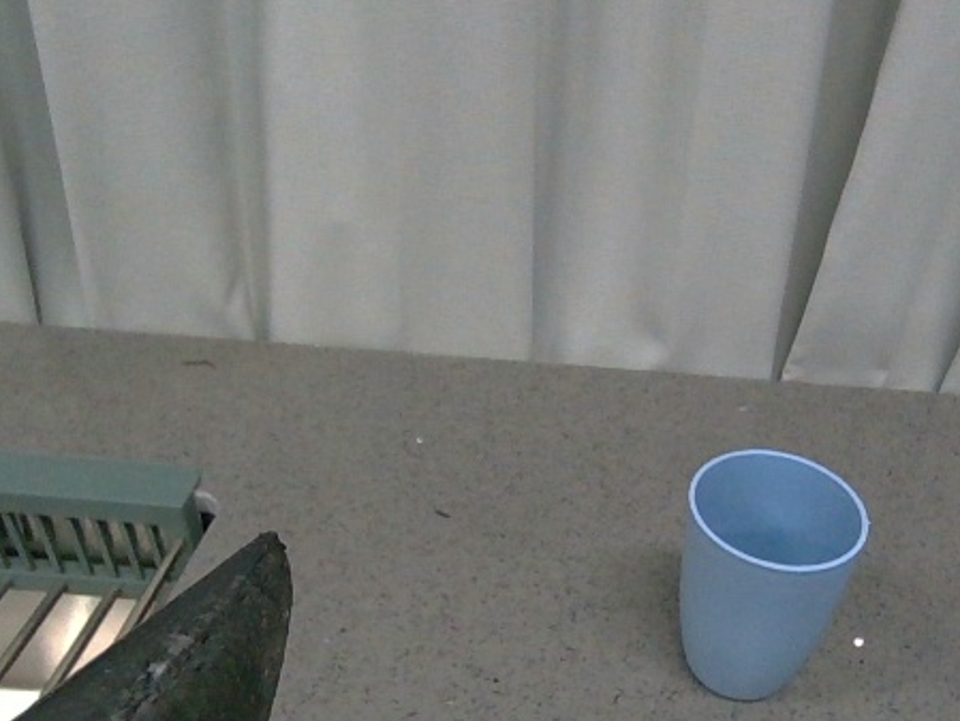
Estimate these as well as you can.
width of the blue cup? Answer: approx. 72 mm
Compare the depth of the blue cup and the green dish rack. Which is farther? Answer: the green dish rack
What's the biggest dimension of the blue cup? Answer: approx. 116 mm
